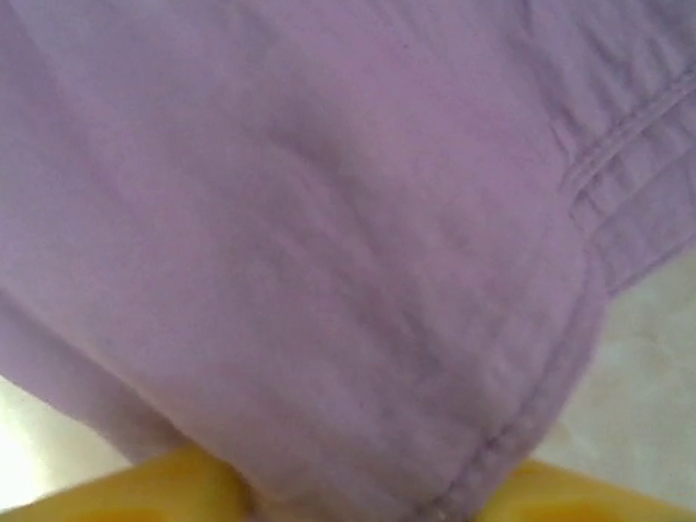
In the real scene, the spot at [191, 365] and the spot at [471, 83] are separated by 3 in, point to point.
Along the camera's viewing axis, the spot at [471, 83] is 4 in out.
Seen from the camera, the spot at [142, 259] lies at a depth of 3 in.
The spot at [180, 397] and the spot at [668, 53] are 5 in apart.
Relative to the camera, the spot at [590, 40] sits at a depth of 5 in.
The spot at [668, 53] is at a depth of 5 in.
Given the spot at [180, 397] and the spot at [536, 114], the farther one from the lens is the spot at [536, 114].
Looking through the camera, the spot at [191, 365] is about 3 in away.
